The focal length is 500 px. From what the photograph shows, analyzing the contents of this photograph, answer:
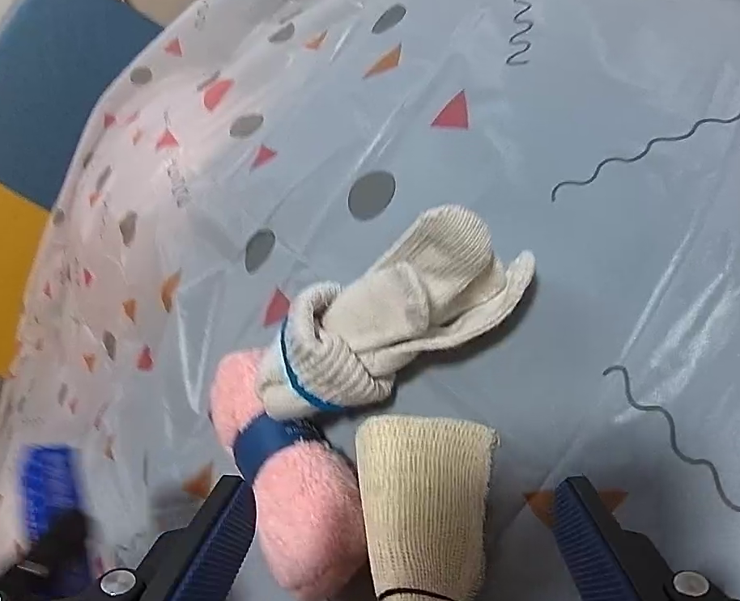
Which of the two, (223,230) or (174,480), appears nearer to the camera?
(174,480)

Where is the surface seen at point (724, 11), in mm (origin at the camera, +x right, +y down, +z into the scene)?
(162, -143, 161)

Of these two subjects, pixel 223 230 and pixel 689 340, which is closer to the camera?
pixel 689 340

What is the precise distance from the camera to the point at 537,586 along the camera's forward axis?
13.9 centimetres

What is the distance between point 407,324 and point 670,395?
95 mm

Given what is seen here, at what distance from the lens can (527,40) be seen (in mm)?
235

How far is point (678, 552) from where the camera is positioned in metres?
0.114

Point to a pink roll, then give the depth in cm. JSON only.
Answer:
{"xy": [301, 510], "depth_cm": 17.8}

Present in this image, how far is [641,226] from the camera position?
162 mm

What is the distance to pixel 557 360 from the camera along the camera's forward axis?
16.7 centimetres

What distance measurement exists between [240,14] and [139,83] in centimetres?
17.0

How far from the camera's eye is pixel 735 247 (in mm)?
135

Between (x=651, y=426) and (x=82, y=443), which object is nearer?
(x=651, y=426)

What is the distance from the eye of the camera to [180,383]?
330mm

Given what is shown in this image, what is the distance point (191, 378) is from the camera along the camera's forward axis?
1.064 ft

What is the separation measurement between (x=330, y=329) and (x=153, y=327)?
0.241 m

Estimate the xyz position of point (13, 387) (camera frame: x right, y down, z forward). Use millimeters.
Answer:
(-712, 153, 790)

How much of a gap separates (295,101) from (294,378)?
0.266 meters
